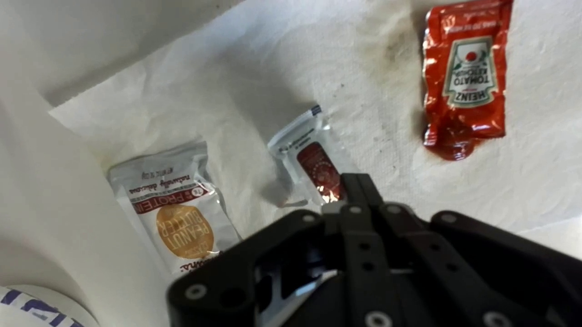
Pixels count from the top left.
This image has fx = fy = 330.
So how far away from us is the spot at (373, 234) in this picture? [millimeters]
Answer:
104 millimetres
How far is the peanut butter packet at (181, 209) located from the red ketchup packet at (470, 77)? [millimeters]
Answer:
179 millimetres
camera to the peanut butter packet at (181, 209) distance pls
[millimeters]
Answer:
208 millimetres
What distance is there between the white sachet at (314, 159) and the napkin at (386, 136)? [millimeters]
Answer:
43 millimetres
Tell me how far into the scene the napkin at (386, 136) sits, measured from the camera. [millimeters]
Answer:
188 millimetres
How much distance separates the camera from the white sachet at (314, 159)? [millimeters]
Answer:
185 millimetres
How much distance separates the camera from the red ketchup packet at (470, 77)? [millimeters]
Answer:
170 millimetres
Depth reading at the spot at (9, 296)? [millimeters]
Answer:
217 millimetres
